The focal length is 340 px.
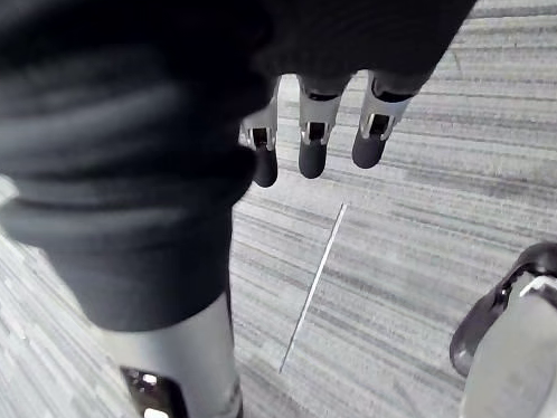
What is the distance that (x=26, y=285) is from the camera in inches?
46.71

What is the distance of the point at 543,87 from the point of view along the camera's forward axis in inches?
17.47

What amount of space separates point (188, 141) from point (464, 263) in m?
0.494

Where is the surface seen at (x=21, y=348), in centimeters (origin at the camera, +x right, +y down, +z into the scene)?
(-82.7, 45.1, 112.1)

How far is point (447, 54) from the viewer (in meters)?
0.531

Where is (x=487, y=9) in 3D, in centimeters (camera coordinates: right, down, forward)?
(32.3, -30.9, 51.0)

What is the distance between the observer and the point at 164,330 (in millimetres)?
61

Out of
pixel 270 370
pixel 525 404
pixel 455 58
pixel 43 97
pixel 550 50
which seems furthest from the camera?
pixel 270 370

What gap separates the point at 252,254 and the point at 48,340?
79.4cm

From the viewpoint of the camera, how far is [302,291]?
1.933 ft

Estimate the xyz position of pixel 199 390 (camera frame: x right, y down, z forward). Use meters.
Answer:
(-0.016, 0.037, 0.069)

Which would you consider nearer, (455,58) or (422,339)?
(422,339)

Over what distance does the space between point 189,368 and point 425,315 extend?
0.476 meters

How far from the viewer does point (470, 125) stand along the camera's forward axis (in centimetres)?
48.8

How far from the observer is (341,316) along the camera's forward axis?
0.538 metres

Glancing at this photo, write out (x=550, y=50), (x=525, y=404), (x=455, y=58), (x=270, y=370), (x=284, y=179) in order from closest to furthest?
(x=525, y=404) < (x=550, y=50) < (x=455, y=58) < (x=270, y=370) < (x=284, y=179)

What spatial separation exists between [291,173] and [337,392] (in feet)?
1.284

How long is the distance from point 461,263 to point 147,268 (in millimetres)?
491

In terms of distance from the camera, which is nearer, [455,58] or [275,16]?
[275,16]

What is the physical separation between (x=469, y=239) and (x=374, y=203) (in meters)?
0.151

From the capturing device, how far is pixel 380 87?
0.429 ft

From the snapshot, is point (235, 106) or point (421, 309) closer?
point (235, 106)

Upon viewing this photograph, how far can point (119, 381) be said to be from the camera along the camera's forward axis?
2.708 ft
